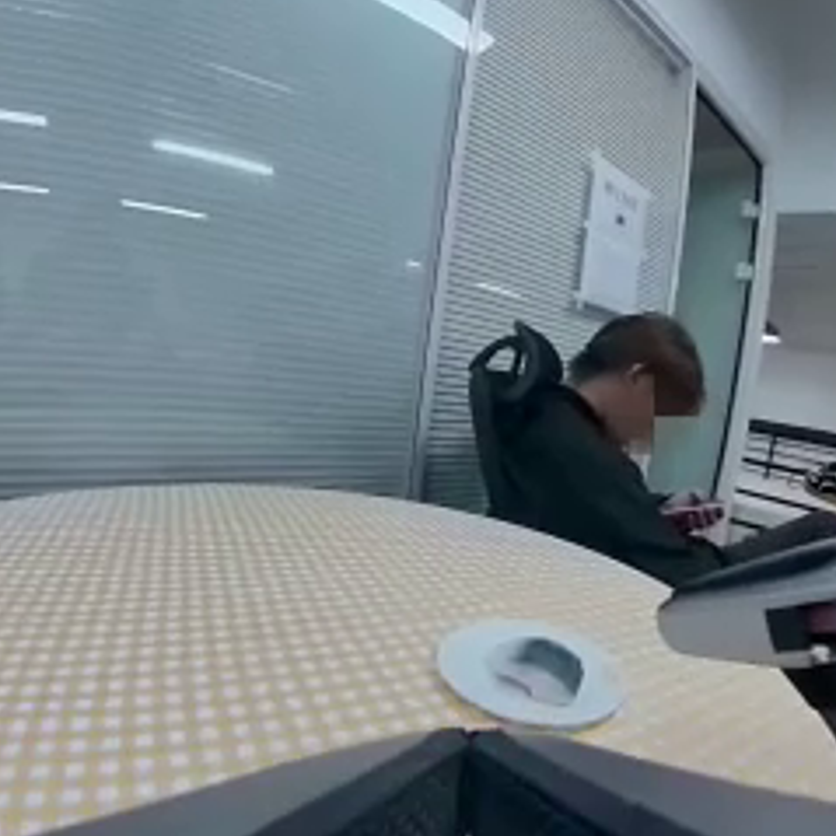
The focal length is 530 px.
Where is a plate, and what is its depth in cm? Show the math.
Location: (473, 680)
Edges: (437, 649), (622, 702)
Apparent size = sqrt((622 - 437)^2 + (702 - 649)^2) = 192 px
Actual size ≈ 14.9 cm
Depth = focal length * actual size / apparent size = 530 * 14.9 / 192 = 41.1 cm
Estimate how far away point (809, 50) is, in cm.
206.7
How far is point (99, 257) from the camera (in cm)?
74.2
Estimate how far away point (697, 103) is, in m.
1.825
